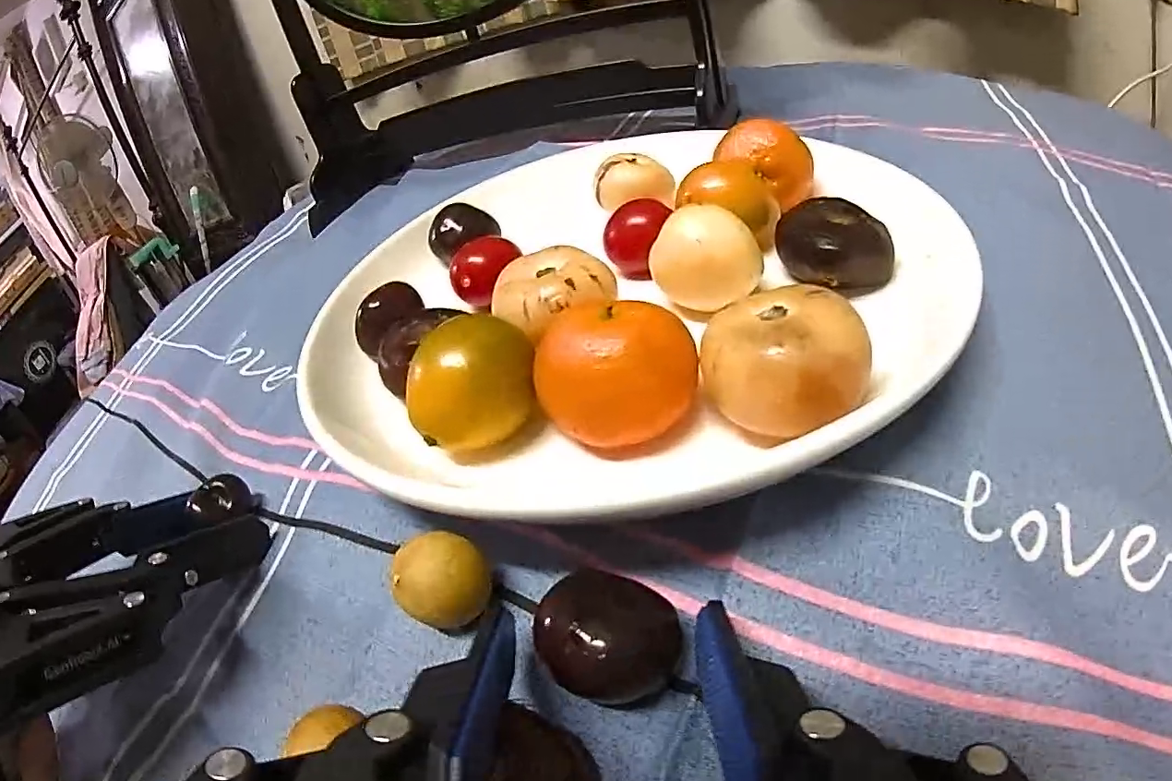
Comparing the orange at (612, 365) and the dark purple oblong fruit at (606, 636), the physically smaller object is the dark purple oblong fruit.
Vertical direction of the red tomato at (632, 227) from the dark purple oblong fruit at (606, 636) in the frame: up
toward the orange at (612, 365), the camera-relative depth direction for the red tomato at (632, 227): closer
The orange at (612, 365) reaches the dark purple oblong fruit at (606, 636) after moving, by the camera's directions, 0.1 cm to the left, 5.9 cm down and 2.8 cm back.
